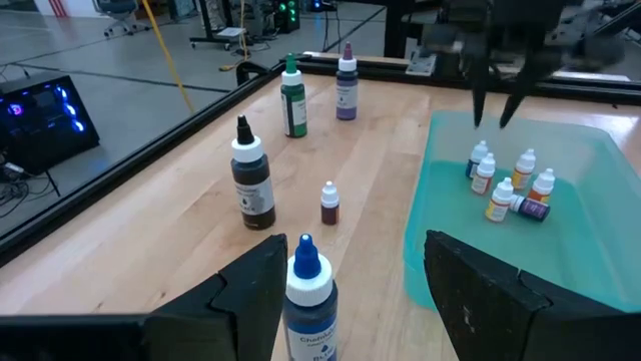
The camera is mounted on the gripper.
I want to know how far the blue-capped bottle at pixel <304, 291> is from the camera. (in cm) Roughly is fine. about 18 centimetres
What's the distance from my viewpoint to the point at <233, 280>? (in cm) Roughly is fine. about 7 centimetres
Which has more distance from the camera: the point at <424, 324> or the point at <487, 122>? the point at <487, 122>
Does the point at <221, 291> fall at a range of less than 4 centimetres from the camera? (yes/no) no
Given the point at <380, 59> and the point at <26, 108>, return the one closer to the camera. the point at <380, 59>
